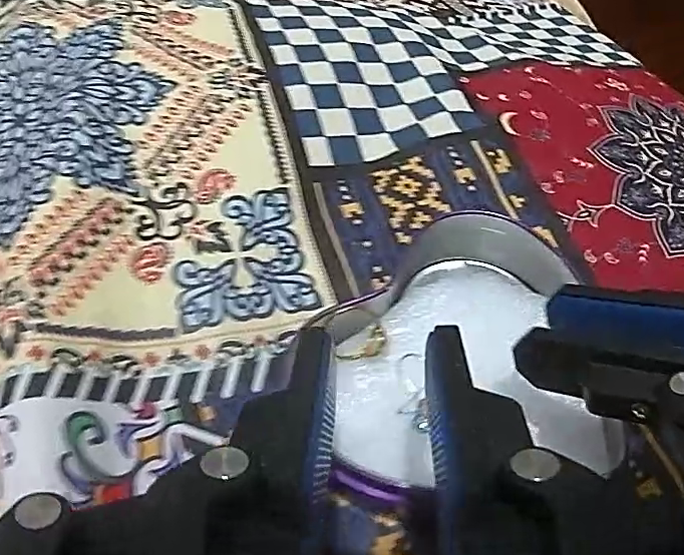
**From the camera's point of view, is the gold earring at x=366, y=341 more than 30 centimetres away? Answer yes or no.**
no

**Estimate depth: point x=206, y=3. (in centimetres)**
29.3 centimetres from the camera.

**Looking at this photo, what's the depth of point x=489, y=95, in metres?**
I'd say 0.282 metres.

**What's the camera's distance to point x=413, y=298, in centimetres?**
Estimated at 19.9 centimetres.

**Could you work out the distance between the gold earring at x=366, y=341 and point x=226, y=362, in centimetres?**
The distance is about 4.8 centimetres.

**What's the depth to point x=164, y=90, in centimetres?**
Estimated at 24.8 centimetres.

